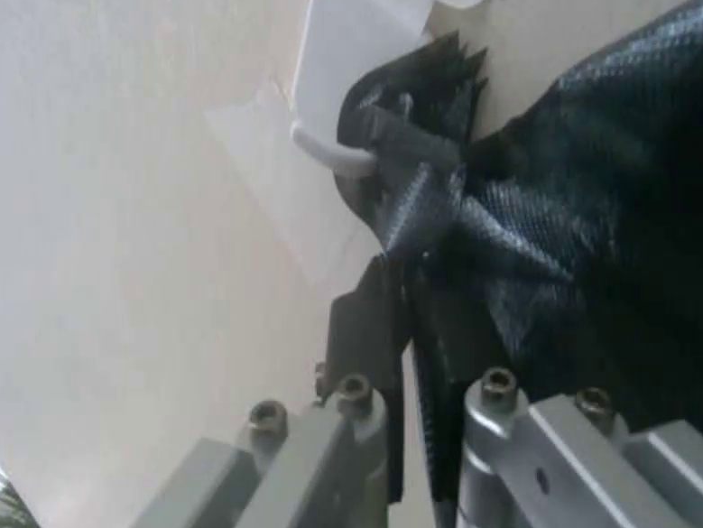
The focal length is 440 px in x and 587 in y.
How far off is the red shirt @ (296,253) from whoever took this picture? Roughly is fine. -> no red shirt visible
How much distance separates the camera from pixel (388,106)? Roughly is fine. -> around 5 inches
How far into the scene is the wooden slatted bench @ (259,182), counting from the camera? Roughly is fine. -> no wooden slatted bench in this image
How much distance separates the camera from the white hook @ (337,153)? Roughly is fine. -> around 5 inches
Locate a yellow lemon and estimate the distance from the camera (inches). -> can't see any yellow lemon
